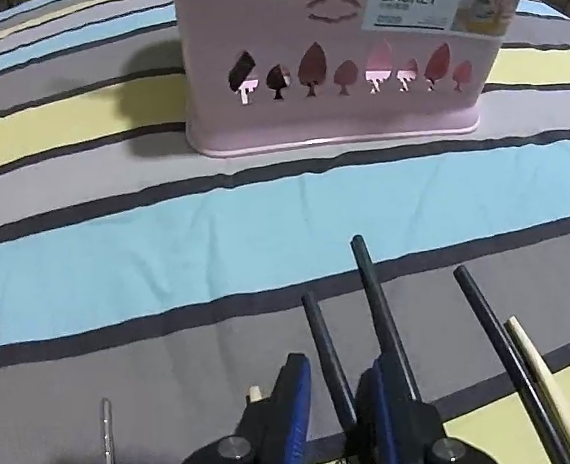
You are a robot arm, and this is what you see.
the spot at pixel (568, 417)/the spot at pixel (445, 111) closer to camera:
The spot at pixel (568, 417).
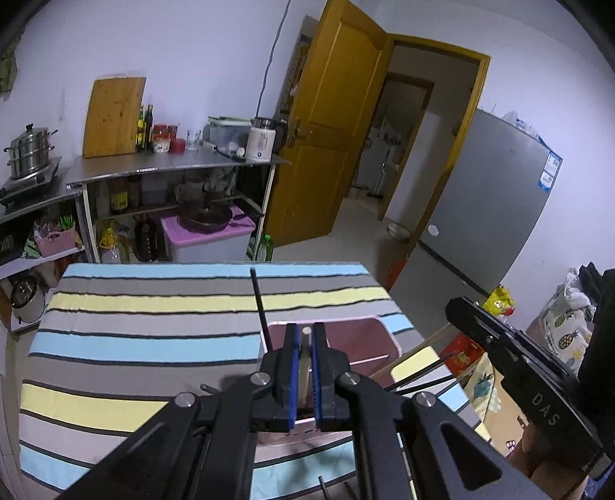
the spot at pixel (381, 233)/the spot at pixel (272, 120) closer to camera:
The spot at pixel (272, 120).
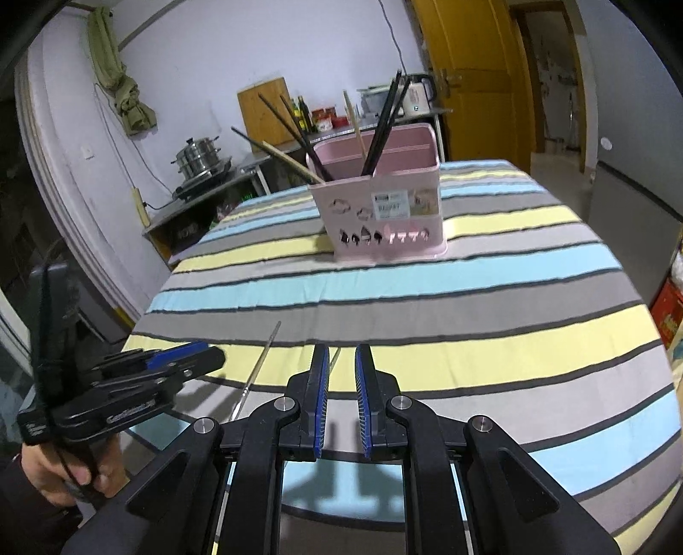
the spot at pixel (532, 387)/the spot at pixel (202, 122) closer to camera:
The spot at pixel (532, 387).
